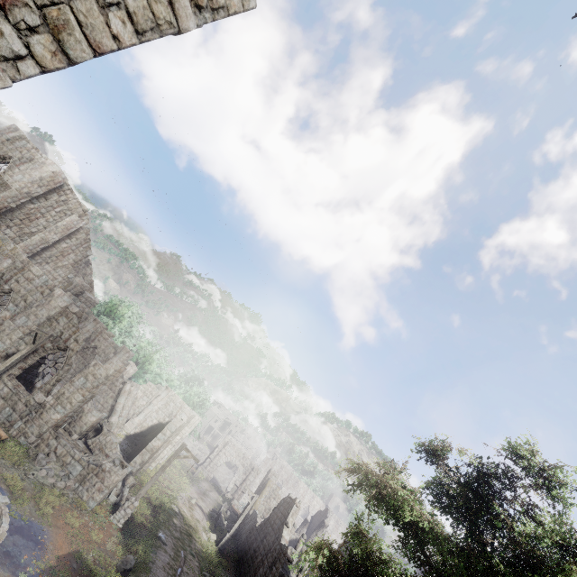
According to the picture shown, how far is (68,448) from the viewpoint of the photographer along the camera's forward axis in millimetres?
15664

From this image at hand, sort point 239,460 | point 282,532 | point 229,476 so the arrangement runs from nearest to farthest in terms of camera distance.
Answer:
point 282,532 < point 239,460 < point 229,476

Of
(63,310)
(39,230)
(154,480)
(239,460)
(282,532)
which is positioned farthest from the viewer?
(239,460)

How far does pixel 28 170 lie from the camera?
71.1 ft

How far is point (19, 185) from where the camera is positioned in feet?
69.0

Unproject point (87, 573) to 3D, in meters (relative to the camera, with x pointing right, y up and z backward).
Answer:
(-7.85, -11.12, -11.24)

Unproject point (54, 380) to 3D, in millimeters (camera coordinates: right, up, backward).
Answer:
(-13647, -5390, -16828)

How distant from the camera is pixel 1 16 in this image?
9.91ft

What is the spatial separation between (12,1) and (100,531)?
19.4 meters

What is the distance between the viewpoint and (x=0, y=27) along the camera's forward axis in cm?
304

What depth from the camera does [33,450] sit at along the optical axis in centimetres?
1505

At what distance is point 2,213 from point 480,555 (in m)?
33.8

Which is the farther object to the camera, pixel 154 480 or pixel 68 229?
pixel 68 229

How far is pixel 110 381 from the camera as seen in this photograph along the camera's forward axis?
1802cm

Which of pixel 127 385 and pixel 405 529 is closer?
pixel 405 529

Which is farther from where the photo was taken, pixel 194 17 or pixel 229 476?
pixel 229 476

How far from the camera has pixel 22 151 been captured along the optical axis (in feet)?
74.2

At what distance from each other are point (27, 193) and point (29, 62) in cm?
2528

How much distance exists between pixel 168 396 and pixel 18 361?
2119 cm

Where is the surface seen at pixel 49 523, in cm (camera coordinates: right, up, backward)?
(-974, -956, -1174)

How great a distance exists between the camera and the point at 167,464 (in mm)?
17172

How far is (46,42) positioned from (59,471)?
1898 centimetres

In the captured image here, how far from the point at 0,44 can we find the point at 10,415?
19910mm
